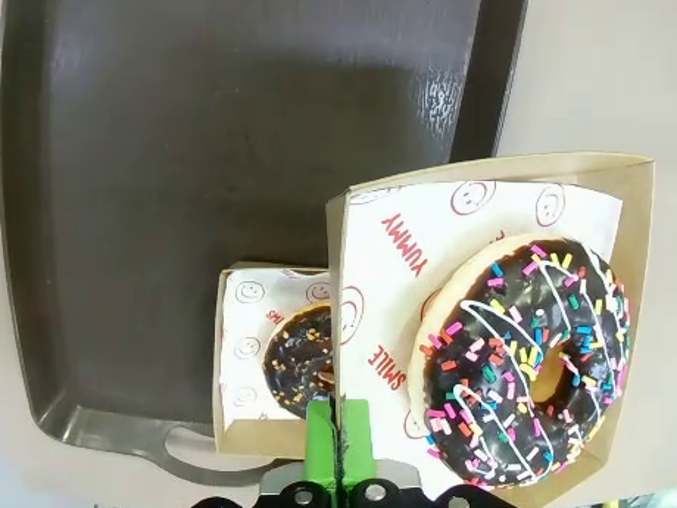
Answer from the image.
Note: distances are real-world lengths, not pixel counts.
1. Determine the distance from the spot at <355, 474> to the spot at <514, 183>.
About 9.8 centimeters
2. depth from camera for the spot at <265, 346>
About 32.3 centimeters
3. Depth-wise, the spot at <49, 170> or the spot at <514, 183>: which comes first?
The spot at <514, 183>
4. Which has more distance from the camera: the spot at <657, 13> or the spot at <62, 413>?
The spot at <62, 413>
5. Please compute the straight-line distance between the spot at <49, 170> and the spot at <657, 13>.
About 40.9 centimeters
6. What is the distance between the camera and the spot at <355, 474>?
About 11.0 centimeters
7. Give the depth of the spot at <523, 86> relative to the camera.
About 30.6 centimeters
